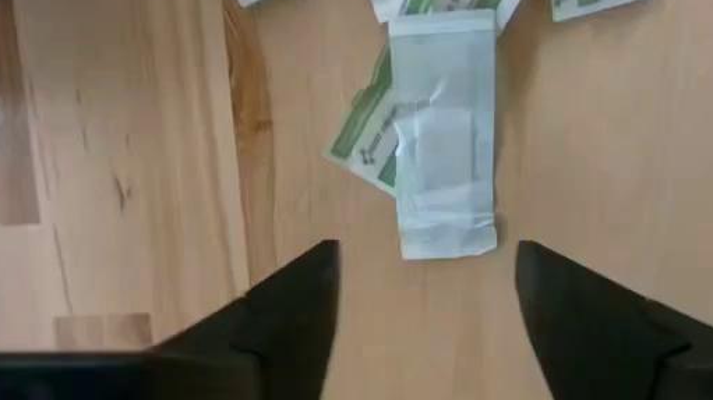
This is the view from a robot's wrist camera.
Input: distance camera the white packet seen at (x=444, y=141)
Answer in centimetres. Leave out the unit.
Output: 15.6
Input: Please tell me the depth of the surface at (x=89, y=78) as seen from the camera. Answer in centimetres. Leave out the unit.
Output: 18.2
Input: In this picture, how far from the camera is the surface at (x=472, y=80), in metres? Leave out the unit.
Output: 0.150
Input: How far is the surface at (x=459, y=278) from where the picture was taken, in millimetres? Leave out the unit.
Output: 163
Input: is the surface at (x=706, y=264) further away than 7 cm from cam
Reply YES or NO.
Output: YES
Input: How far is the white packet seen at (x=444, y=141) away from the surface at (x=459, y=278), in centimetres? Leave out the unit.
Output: 5.0
